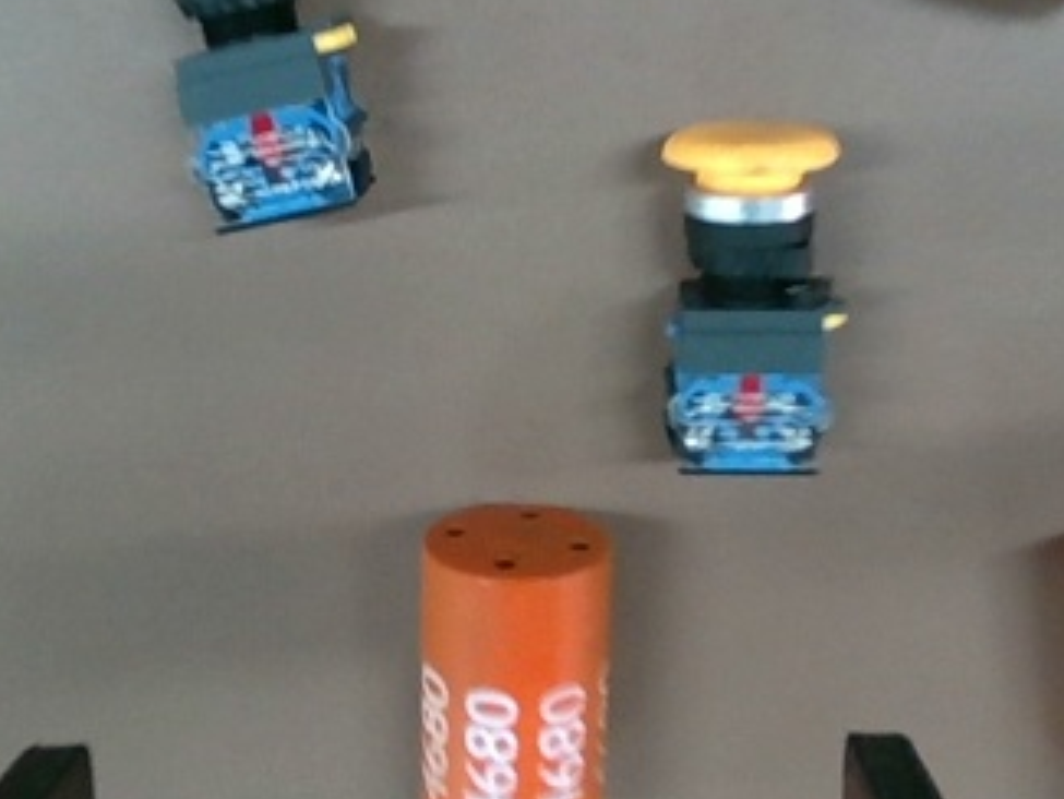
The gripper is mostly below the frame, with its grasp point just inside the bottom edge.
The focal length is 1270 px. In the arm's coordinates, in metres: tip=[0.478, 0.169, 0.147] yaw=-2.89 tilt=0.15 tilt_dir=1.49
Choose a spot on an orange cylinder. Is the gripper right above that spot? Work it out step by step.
Orange cylinder: at (515, 571)
Going straight down, the gripper lands at: (546, 394)
Offset right in the picture ≈ -0.005 m
Offset up in the picture ≈ -0.031 m
Picture right, in the arm's axes = (cos(yaw), sin(yaw)) = (cos(-2.89), sin(-2.89)) = (-0.969, -0.249)
Picture up, in the arm's axes = (-sin(yaw), cos(yaw)) = (0.249, -0.969)
Move = offset right × picture right + offset up × picture up = -0.005 × (-0.969, -0.249) + (-0.031) × (0.249, -0.969) = (-0.003, 0.031) m
Target = tip + move = (0.478, 0.169) + (-0.003, 0.031) = (0.475, 0.200) m
Distance to move = √((-0.003)² + 0.031²) = 0.031 m
Lined up (within 0.02 m)? 0.031 ≥ 0.02, so no
